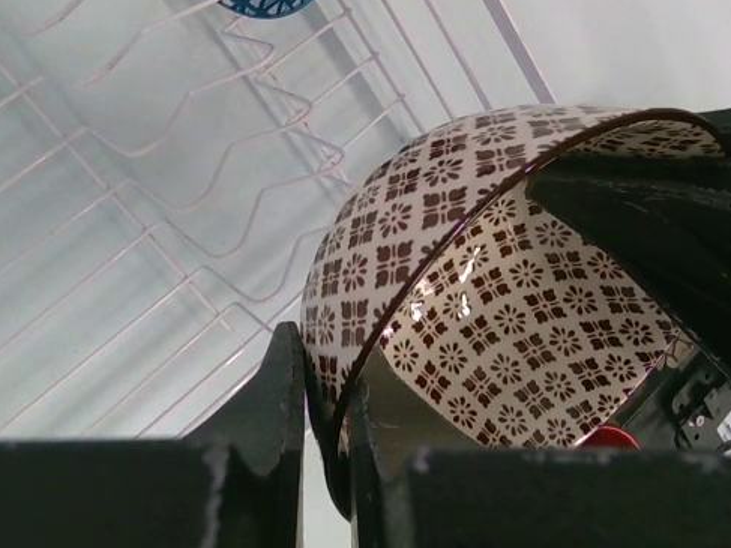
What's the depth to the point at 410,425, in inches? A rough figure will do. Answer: 3
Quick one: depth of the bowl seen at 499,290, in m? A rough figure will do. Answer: 0.18
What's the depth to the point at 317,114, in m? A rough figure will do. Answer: 0.36
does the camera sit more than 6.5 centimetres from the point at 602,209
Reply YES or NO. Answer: YES
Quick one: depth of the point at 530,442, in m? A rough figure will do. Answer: 0.17
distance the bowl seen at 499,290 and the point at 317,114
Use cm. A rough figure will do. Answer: 21
